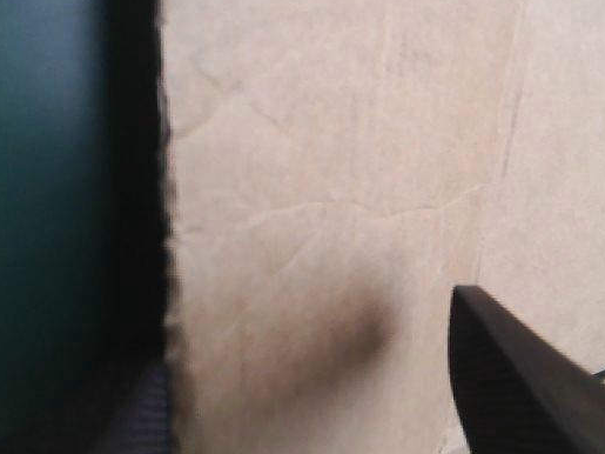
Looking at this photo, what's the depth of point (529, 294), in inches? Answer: 7.3
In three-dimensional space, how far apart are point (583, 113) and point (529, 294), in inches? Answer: 2.3
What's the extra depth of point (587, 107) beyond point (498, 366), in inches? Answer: 2.9
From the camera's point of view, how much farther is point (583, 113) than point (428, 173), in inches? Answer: 1.2
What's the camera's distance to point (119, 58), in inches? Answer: 3.6
